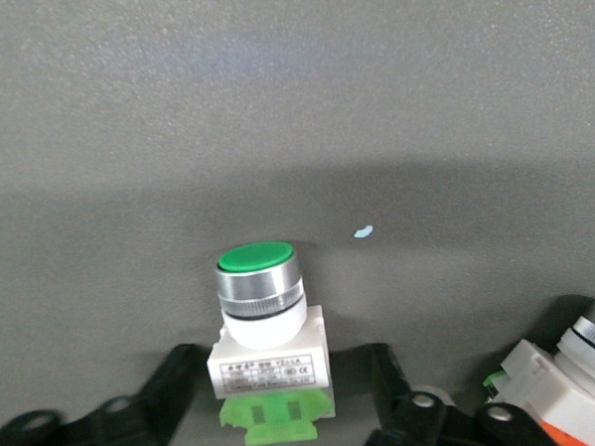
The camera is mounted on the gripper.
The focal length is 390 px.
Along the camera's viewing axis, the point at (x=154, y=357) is 0.150 m out.
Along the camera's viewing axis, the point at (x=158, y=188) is 0.133 m out.
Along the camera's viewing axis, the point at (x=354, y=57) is 0.120 m out.
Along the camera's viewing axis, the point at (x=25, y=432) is 0.098 m out.
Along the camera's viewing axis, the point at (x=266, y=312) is 0.117 m out.
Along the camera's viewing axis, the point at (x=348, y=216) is 0.133 m out.
